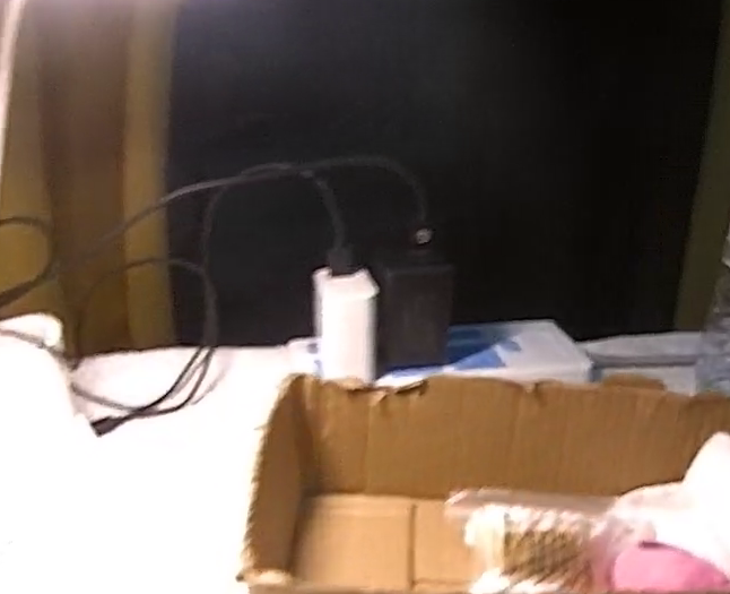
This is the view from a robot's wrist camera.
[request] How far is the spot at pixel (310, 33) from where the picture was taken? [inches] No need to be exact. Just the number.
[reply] 30
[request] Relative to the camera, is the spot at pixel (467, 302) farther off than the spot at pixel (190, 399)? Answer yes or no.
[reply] yes
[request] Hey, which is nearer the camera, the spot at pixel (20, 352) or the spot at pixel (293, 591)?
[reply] spot at pixel (293, 591)
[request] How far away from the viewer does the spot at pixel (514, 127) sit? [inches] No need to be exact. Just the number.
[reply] 35
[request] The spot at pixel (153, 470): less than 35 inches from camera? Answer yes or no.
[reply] yes
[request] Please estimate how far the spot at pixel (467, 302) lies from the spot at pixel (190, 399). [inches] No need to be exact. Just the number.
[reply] 23
